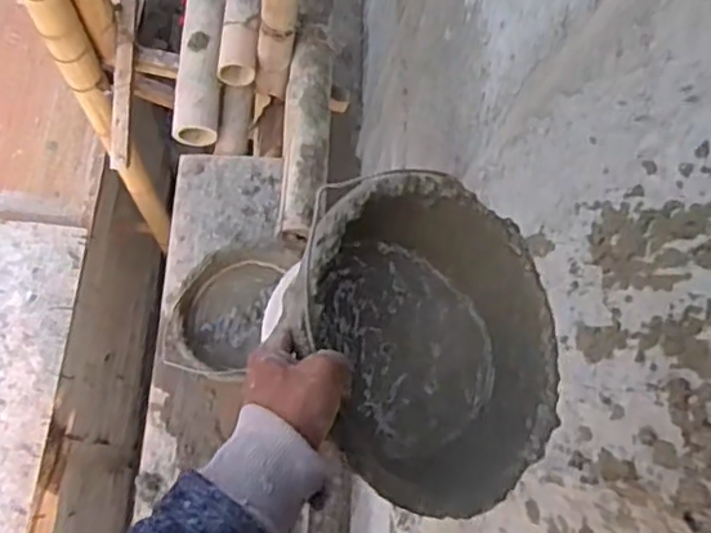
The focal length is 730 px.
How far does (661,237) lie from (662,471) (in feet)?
0.834

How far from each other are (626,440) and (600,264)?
223 mm

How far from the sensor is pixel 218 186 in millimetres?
1425

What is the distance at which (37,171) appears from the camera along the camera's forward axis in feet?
7.156

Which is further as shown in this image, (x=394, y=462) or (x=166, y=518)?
(x=394, y=462)

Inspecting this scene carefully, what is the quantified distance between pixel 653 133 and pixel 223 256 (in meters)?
0.699

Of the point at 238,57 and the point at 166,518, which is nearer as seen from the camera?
the point at 166,518

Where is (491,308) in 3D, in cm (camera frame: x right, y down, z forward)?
(11.4, 3.3, 65.4)

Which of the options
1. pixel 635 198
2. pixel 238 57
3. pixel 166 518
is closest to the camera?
pixel 166 518

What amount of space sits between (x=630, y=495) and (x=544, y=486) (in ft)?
0.799

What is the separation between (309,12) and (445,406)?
1016 millimetres

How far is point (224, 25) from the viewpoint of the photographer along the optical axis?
1.428m

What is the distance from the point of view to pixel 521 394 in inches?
24.90

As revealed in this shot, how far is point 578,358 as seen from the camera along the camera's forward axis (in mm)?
1060

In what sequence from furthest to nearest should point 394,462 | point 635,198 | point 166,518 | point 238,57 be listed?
1. point 238,57
2. point 635,198
3. point 394,462
4. point 166,518

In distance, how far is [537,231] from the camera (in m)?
1.186

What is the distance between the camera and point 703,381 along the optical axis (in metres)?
0.786

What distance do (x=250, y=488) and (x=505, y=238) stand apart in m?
0.296

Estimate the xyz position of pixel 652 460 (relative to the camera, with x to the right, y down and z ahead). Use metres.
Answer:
(0.322, 0.209, 0.870)

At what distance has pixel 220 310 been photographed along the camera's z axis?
125.0cm

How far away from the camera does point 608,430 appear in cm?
97.8

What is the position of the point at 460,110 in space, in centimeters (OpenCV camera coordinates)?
(23.8, -37.1, 170.5)
